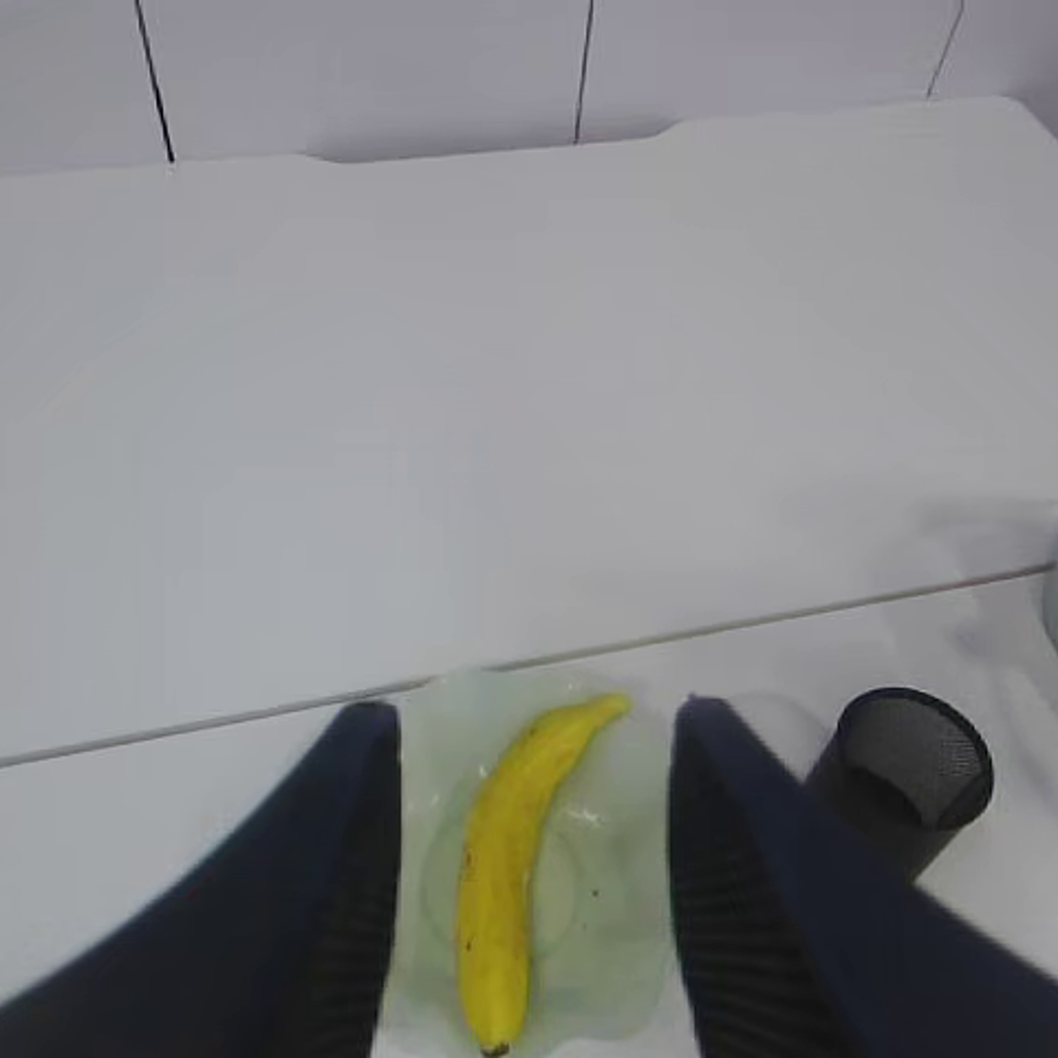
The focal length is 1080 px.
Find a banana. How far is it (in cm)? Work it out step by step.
Position in the image: (503, 821)
Opposite edges: (464, 1011), (567, 706)
Size in pixels = sqrt((567 - 464)**2 + (1011 - 706)**2) = 322 px
Physical size ~ 17.2 cm
Depth = focal length * physical size / size in pixels = 1080 * 17.2 / 322 = 57.7 cm
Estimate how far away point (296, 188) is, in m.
1.029
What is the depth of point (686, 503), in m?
0.816
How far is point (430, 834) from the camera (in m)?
0.638
